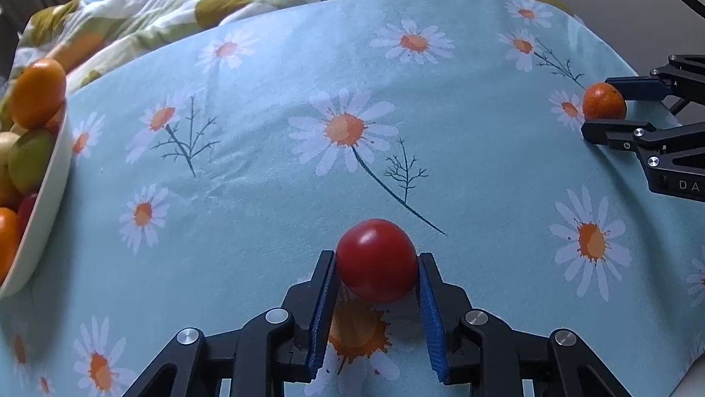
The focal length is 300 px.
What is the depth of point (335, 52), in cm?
19.7
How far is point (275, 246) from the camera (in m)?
0.131
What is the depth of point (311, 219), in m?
0.138
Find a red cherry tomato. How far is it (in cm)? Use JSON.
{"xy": [375, 254], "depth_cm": 10.4}
